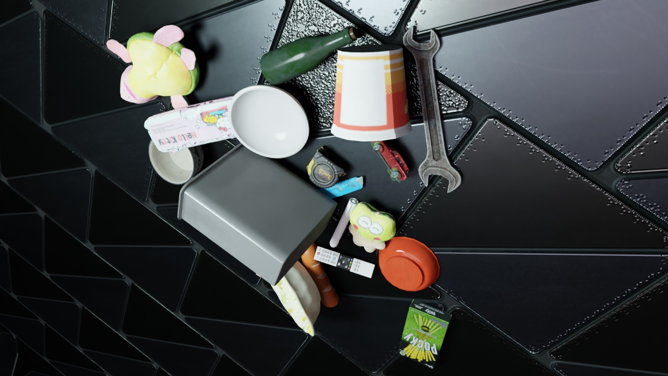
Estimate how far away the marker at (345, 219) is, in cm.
93.8
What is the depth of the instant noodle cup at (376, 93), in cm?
71.8
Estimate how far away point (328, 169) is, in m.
0.860
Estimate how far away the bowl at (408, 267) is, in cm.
91.0
